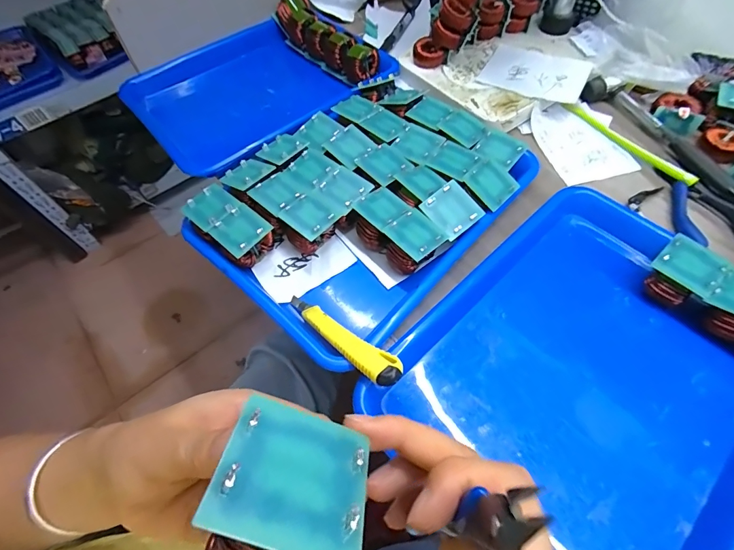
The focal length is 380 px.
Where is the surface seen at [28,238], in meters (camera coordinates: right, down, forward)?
(-1.113, -0.119, 1.244)

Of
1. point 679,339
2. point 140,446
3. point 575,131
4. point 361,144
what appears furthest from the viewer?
point 575,131

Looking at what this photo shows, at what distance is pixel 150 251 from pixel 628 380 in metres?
1.501

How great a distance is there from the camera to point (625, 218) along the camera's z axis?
0.382 m

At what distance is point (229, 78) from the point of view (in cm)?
59.8

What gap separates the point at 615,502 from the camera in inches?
10.73

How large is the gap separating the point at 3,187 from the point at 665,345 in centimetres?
154.8

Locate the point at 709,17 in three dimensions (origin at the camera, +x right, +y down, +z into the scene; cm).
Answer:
(44.3, -33.2, 49.0)

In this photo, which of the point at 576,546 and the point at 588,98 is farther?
the point at 588,98

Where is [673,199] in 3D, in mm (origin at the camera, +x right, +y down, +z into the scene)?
(342, -85, 423)

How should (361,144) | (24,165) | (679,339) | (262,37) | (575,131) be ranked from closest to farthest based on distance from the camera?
1. (679,339)
2. (361,144)
3. (575,131)
4. (262,37)
5. (24,165)

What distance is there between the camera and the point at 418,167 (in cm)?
40.3

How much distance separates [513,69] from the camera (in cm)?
52.0

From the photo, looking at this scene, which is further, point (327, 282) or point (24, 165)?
point (24, 165)

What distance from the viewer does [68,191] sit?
4.003ft

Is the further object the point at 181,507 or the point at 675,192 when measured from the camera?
the point at 675,192

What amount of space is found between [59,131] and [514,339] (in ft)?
5.914

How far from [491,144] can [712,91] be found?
31.0 centimetres

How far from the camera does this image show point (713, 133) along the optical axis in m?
0.451

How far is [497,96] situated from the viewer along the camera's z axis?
49.5 cm

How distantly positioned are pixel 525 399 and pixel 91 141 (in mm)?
1545

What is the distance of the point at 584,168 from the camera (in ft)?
1.503

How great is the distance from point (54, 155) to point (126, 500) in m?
1.809
